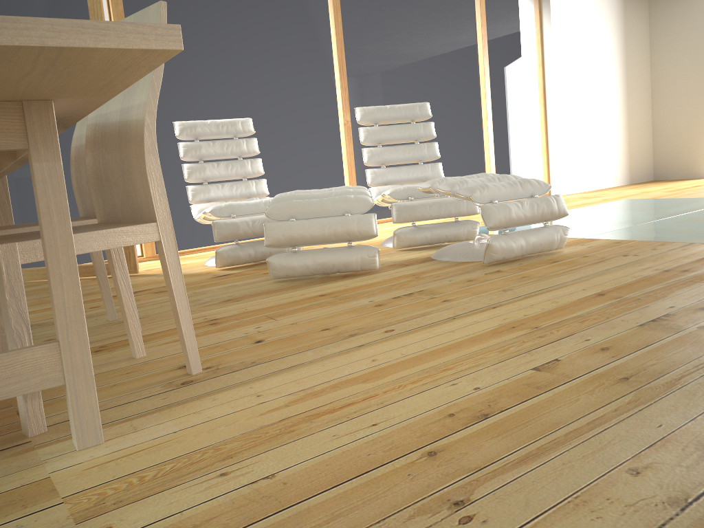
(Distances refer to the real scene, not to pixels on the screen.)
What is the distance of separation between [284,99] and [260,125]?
0.32m

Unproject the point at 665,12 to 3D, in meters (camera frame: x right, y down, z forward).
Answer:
(4.04, -3.01, 7.85)

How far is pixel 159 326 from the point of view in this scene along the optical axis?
92.3 inches

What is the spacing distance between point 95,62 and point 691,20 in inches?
336

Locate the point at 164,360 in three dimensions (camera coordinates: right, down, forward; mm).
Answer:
(-576, 353, 1875)

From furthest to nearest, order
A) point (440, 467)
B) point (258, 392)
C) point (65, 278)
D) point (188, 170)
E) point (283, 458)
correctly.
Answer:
point (188, 170) > point (258, 392) > point (65, 278) > point (283, 458) > point (440, 467)

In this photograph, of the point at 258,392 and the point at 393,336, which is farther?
the point at 393,336

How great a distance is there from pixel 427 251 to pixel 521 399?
7.72 feet

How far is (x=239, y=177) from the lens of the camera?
432cm

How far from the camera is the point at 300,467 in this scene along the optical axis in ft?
3.65

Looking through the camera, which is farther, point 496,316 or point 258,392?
point 496,316

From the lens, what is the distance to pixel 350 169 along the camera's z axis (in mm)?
5473

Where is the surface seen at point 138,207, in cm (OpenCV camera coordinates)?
(-58, -10, 166)

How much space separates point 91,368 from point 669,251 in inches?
105

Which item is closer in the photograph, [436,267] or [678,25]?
[436,267]

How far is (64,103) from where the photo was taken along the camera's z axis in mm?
1273

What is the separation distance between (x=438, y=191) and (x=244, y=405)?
2023 millimetres

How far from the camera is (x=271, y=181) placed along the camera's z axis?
16.5 feet

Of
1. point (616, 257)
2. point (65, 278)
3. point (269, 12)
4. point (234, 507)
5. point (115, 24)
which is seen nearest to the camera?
point (115, 24)

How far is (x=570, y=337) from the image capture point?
68.2 inches

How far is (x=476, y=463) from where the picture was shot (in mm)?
1067

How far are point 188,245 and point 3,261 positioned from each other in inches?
132

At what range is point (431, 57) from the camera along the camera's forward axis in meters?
6.01
